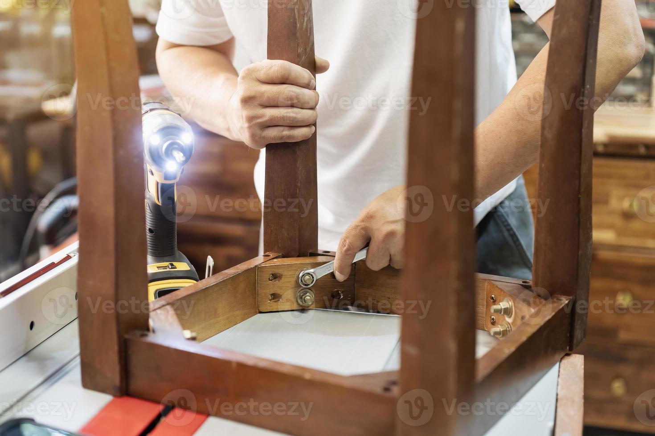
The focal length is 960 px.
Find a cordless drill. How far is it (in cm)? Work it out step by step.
Position in the image: (163, 196)
Opposite edges: (161, 104), (165, 294)
Apparent size = √((165 - 161)² + (294 - 104)²) = 190 px
Physical size ≈ 19.7 cm
Distance from the camera = focal length · physical size / apparent size = 960 · 19.7 / 190 = 99.5 cm
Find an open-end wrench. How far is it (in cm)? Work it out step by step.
Position in the image: (323, 270)
Opposite edges: (298, 281), (367, 251)
Apparent size = √((367 - 298)² + (281 - 251)²) = 75 px
Physical size ≈ 7.7 cm
Distance from the camera = focal length · physical size / apparent size = 960 · 7.7 / 75 = 98.6 cm
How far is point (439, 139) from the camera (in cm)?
67.1
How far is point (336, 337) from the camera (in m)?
0.926
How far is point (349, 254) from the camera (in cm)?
95.9
